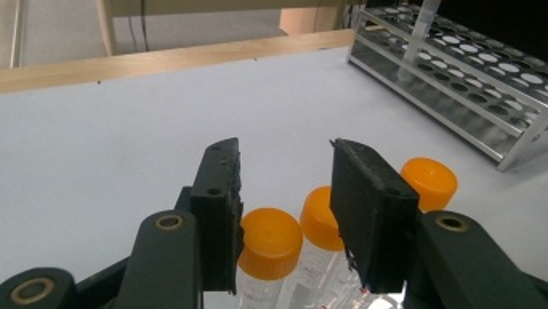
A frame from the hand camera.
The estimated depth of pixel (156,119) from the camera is 344mm.
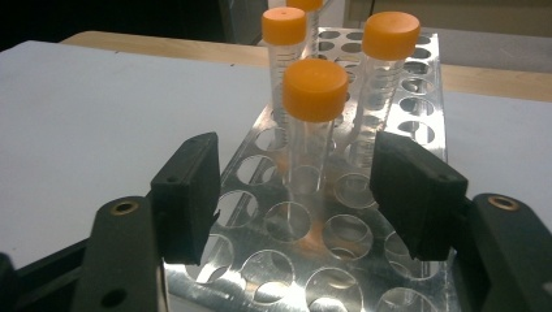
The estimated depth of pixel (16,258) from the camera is 194mm.
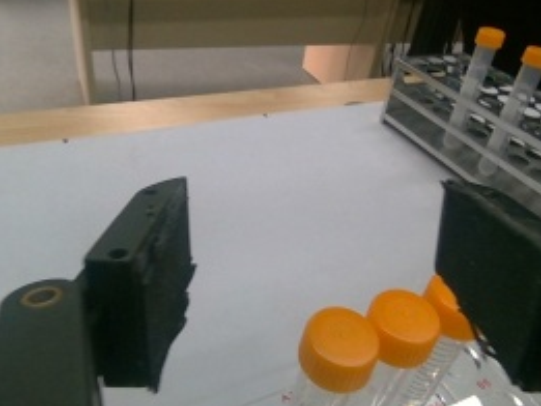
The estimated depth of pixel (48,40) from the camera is 2445mm.
